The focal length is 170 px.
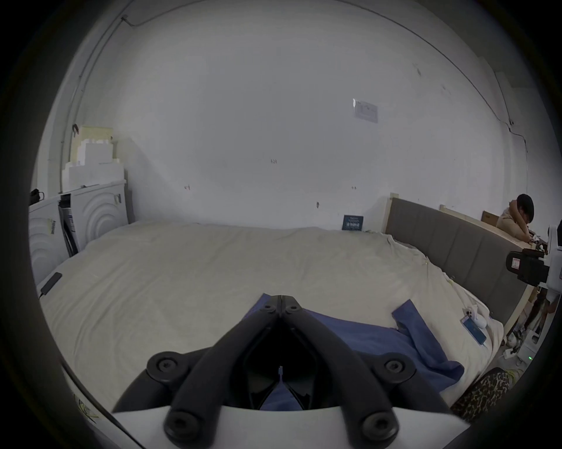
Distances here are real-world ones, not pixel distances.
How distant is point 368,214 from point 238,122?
47.94 inches

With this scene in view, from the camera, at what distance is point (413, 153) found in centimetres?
107.4

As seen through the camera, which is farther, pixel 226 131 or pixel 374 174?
pixel 374 174

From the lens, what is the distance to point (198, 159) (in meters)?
1.049

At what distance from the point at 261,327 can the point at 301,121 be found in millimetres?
1220

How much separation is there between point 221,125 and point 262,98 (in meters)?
0.350

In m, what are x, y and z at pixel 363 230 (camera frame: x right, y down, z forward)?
(0.675, 0.048, 1.266)

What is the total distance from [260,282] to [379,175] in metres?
1.188

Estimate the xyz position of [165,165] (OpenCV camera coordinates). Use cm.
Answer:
(-90.7, -46.6, 103.9)

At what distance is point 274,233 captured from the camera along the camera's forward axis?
1.031m

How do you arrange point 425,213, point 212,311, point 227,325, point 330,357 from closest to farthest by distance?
point 330,357
point 227,325
point 212,311
point 425,213

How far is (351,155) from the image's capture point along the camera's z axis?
108.6cm

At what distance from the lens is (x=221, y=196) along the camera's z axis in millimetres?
1136

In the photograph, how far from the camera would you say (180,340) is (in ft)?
0.925

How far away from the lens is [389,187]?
1.165 metres

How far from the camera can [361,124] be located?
1.011 metres

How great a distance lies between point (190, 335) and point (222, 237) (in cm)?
63.9

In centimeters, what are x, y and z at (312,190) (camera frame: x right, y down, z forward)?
(21.9, -25.0, 115.6)

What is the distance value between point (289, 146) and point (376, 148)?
0.690 m

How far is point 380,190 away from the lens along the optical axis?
1171mm

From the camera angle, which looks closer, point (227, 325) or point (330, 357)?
point (330, 357)

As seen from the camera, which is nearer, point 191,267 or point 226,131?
point 191,267

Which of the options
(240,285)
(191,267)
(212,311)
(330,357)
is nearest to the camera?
(330,357)
